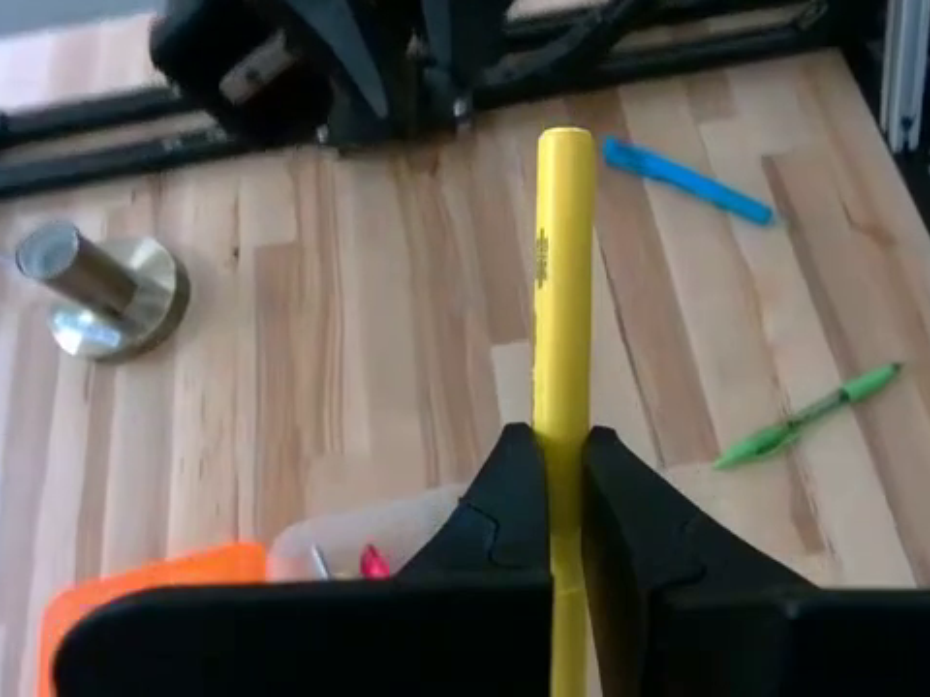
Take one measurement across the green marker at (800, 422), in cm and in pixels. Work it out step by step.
True span ~ 13.5 cm
Opposite edges: (718, 468), (900, 369)
Span in pixels = sqrt((900 - 718)**2 + (468 - 369)**2) = 207 px
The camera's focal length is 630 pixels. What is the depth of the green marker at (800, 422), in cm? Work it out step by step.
Distance from the camera = focal length * true span / span in pixels = 630 * 13.5 / 207 = 41.1 cm
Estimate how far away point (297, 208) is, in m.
0.484
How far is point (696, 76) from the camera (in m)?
0.500
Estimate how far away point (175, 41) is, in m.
0.228
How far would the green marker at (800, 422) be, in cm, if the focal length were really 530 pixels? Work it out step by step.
Distance from the camera = focal length * true span / span in pixels = 530 * 13.5 / 207 = 34.6 cm
